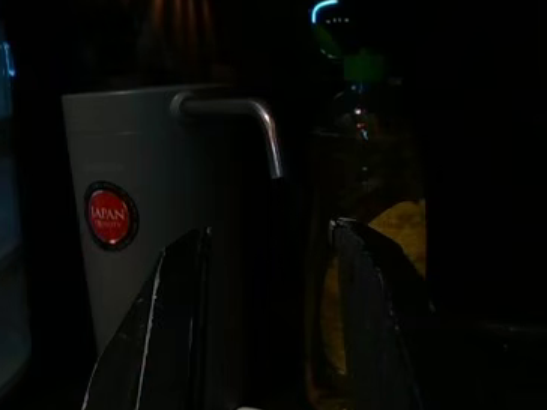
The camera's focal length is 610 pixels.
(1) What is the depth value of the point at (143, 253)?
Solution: The camera is 15.1 in from the point at (143, 253).
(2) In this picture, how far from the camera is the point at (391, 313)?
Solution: It's about 3.3 in away.
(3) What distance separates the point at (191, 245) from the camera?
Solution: 3.8 in, roughly.
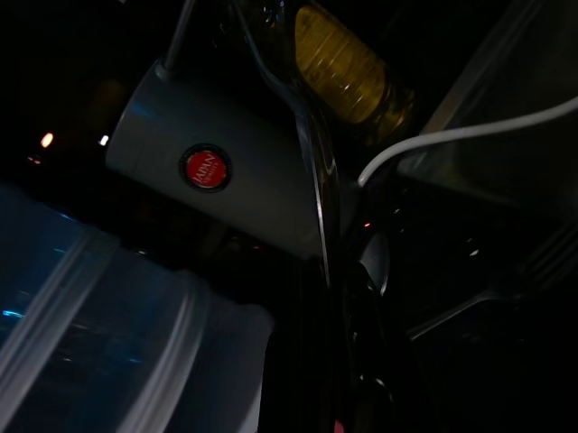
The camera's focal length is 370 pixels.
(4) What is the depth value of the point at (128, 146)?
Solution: The camera is 12.3 in from the point at (128, 146).
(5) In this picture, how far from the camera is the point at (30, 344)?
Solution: It's about 9.7 in away.
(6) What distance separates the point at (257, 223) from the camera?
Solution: 14.4 in, roughly.
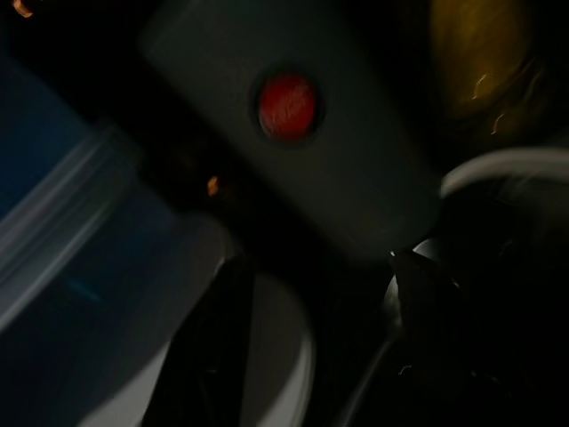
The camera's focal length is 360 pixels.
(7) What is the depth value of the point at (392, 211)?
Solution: The camera is 10.7 in from the point at (392, 211).
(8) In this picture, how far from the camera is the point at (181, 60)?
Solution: It's about 7.9 in away.
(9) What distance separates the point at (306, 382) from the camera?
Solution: 10.0 in, roughly.
